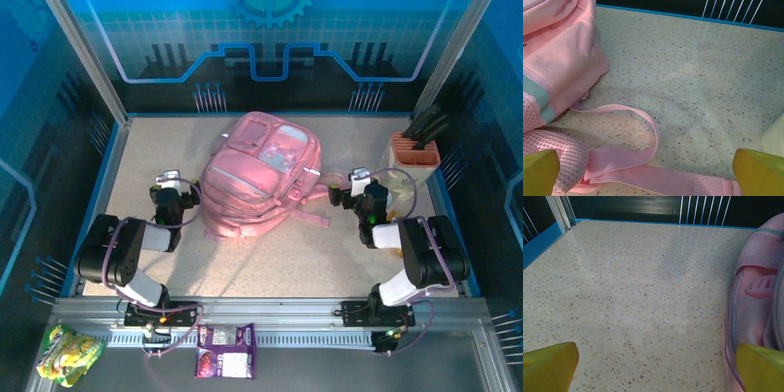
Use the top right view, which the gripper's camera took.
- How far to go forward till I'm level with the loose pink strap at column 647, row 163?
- 52 millimetres.
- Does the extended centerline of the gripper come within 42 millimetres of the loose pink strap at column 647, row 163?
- No.
